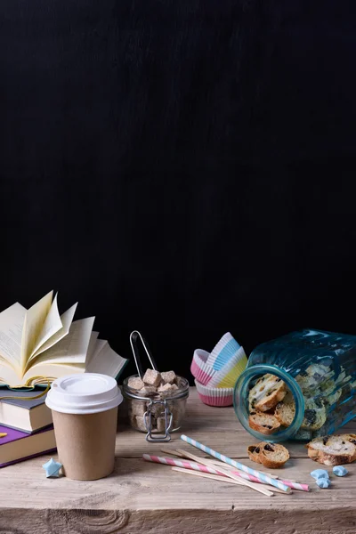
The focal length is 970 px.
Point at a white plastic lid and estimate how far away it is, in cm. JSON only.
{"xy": [84, 393], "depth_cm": 103.9}
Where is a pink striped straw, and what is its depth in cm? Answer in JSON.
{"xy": [213, 470], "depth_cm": 106.0}
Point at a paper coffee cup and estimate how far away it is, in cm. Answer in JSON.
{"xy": [84, 424], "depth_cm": 103.1}
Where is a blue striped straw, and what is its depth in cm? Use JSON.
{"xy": [237, 465], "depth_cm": 107.2}
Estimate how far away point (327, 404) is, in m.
1.142
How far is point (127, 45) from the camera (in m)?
1.297
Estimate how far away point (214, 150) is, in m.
1.326
